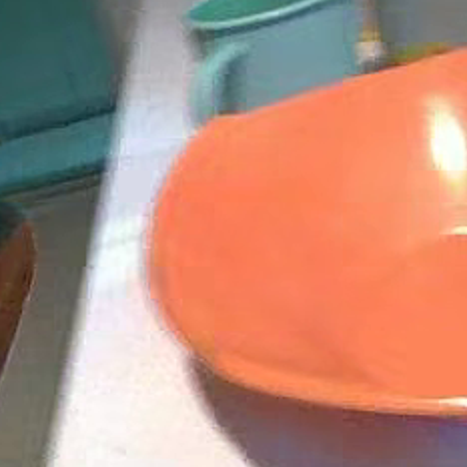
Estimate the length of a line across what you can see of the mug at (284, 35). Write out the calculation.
Physical span ≈ 7.5 cm
Opposite edges: (202, 57), (357, 16)
Span in pixels = sqrt((357 - 202)^2 + (57 - 16)^2) = 160 px
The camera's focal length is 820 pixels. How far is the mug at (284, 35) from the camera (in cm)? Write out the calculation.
Distance = focal length * physical span / span in pixels = 820 * 7.5 / 160 = 38.4 cm
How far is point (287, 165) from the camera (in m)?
0.292
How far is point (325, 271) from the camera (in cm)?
27.2
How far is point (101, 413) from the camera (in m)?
0.254
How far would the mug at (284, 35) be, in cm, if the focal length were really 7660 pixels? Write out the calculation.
Distance = focal length * physical span / span in pixels = 7660 * 7.5 / 160 = 359.1 cm
